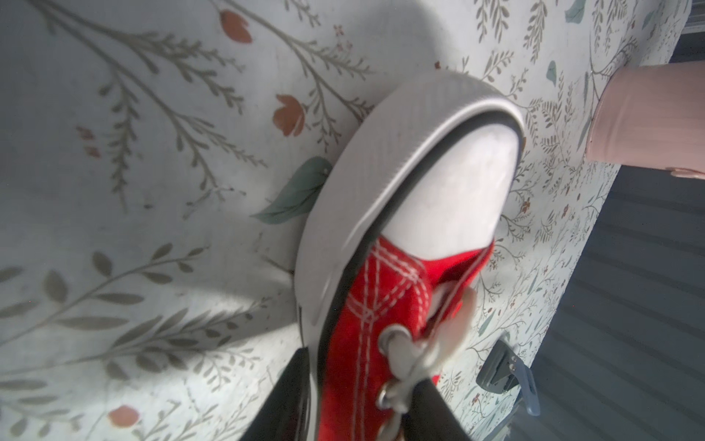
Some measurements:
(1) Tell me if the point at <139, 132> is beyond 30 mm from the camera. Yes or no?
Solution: yes
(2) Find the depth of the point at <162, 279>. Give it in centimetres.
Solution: 7.3 cm or so.
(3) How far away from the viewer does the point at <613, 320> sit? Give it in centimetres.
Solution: Maybe 44.8 cm.
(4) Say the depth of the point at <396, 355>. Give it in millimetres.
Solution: I'd estimate 76 mm.
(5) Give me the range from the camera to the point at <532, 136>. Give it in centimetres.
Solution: Close to 18.8 cm.
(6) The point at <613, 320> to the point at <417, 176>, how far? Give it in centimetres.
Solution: roughly 62.0 cm
